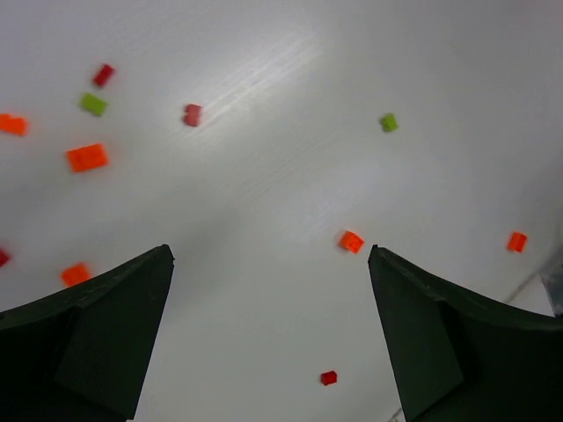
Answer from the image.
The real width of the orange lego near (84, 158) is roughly 1.5 cm.
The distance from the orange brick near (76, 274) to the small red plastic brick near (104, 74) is 15.0 cm.
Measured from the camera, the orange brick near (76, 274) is 26.2 cm away.
